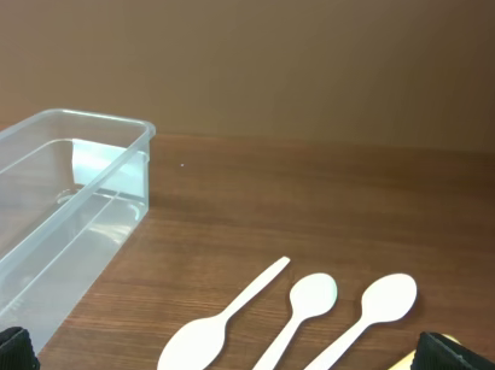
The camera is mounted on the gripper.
Does the white plastic spoon @ column 314, row 291 sit on the left-hand side of the gripper in this picture? Reply YES or NO.
NO
What distance is the white plastic spoon @ column 314, row 291 from the camera at in m? Roughly is fine.
0.35
